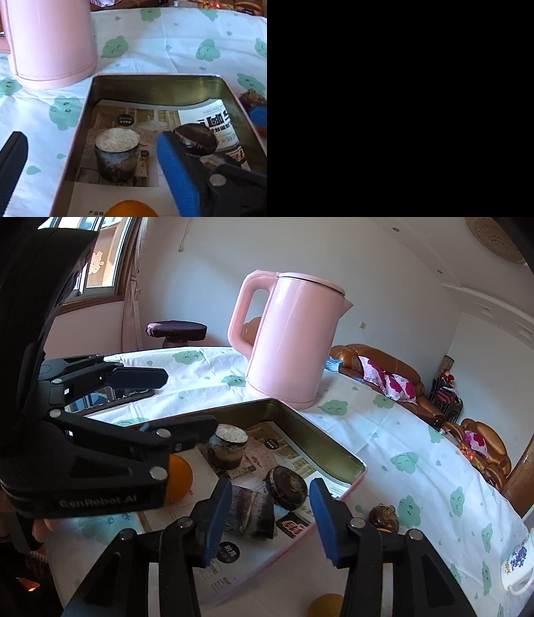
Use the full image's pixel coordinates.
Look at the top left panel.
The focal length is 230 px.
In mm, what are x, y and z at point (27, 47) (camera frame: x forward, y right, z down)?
(273, -141, -80)

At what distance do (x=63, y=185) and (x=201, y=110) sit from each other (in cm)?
18.2

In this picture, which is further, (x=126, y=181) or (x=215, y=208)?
(x=126, y=181)

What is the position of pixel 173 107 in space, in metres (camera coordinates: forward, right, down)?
(0.269, 0.048, 0.000)

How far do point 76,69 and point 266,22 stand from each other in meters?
0.439

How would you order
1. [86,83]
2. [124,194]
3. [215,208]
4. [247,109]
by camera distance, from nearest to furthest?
1. [215,208]
2. [124,194]
3. [247,109]
4. [86,83]

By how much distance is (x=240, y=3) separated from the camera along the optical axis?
9.328ft

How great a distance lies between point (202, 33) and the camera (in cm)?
42.5

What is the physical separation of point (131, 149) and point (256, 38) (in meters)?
0.420

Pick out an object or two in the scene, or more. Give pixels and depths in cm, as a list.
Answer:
- rectangular metal tin (157, 84): 25.2 cm
- pink kettle (46, 4): 24.8 cm

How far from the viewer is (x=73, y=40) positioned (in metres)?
0.292

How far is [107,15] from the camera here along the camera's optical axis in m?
0.427

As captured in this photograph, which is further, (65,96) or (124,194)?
(65,96)

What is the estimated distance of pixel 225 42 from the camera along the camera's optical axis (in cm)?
41.7

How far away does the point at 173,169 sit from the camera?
3.91 inches

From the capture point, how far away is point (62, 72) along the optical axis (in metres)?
0.301

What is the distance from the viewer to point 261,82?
1.055 ft

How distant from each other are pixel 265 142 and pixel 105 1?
256.9 centimetres
